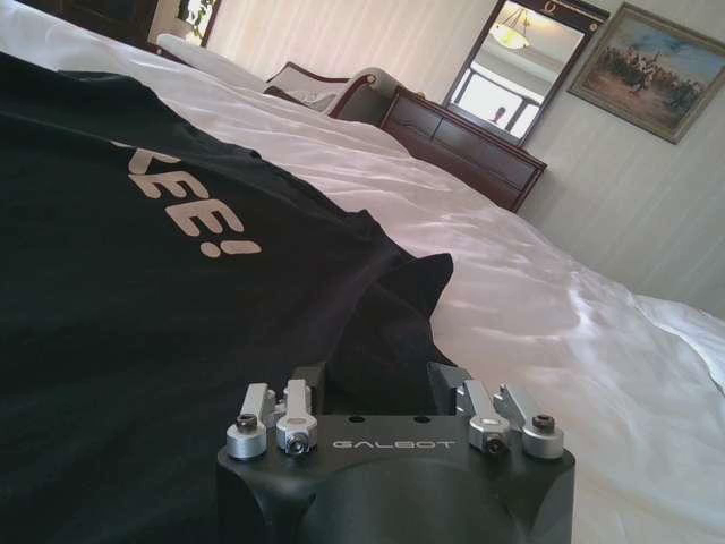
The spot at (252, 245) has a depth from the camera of 328 mm.
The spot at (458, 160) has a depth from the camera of 2896 mm.
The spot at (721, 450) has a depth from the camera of 437 mm.
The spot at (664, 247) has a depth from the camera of 2912 mm.
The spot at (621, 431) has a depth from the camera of 370 mm.
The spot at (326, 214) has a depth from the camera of 457 mm.
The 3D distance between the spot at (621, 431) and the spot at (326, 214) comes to 332 mm.
